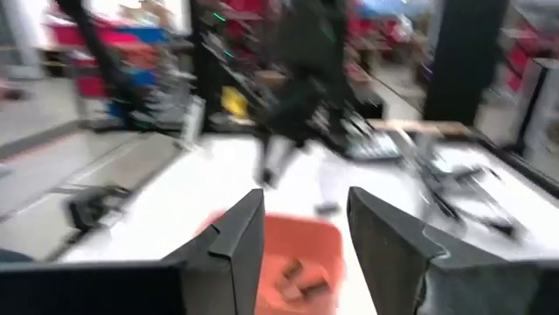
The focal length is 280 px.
I want the one farther from the camera, the surface at (166, 48) or the orange tray near (297, 263).

surface at (166, 48)

What's the spatial distance between the surface at (334, 283) and the orange tray near (297, 263) (metres)?

0.05

What's the z-distance of the surface at (334, 283) from the camera (metres)?

0.29

what depth is the surface at (81, 152) at
I need it in metres.

2.56

Need the farther of the surface at (58, 75) and the surface at (15, 162) from the camera.

surface at (58, 75)

Looking at this photo, what's the depth of the surface at (230, 256) (metres)?

0.06

How far back from the lens is the surface at (546, 184) (metres)?

0.51

